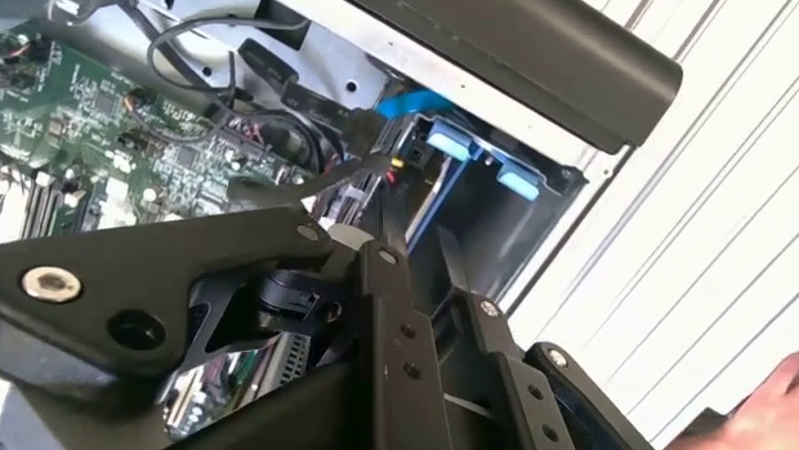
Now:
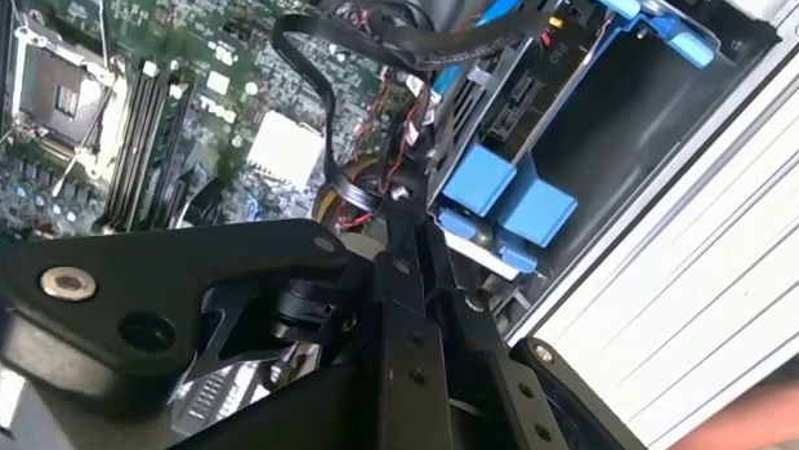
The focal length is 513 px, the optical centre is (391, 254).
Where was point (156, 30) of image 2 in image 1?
[51, 141]
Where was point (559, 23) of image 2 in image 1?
[401, 164]
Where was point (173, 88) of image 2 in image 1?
[68, 197]
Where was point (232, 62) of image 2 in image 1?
[130, 170]
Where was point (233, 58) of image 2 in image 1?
[131, 166]
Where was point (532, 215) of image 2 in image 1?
hidden
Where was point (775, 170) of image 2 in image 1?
[649, 252]
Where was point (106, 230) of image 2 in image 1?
hidden
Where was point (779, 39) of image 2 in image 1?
[586, 180]
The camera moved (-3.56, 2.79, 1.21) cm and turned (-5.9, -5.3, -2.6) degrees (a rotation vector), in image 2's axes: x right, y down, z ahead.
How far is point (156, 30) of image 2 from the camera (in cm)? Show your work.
In image 1: (51, 141)
Lens distortion: small
Corrected for the turn = (51, 141) rotated by (5.9, 5.3, 2.6) degrees = (113, 78)
Disparity in y = 78 - 30 = 48 px
Pixels from centre = 78 - 254 = -176 px
Depth = (focal length · move down - pixels from centre · move ahead) / disparity = (513 · 2.79 - (-176) · 1.21) / 48 = (1431.27 - (-212.96)) / 48 = 1644.23 / 48 = 34.3 cm
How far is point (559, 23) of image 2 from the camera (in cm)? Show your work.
In image 1: (401, 164)
Lens distortion: small
Corrected for the turn = (401, 164) rotated by (5.9, 5.3, 2.6) degrees = (455, 109)
Disparity in x = 455 - 559 = -104 px
Pixels from centre = 455 - 391 = 64 px
Depth = (focal length · move right - pixels from centre · move ahead) / disparity = (513 · (-3.56) - 64 · 1.21) / (-104) = (-1826.28 - 77.44) / (-104) = -1903.72 / (-104) = 18.3 cm
